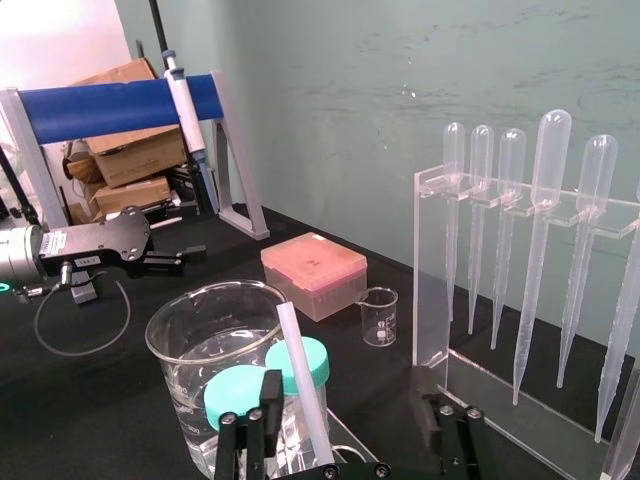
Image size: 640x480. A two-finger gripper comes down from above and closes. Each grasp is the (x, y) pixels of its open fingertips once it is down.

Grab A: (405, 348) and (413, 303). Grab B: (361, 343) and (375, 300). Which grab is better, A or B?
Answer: B

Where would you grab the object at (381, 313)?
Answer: [[349, 322], [408, 320]]

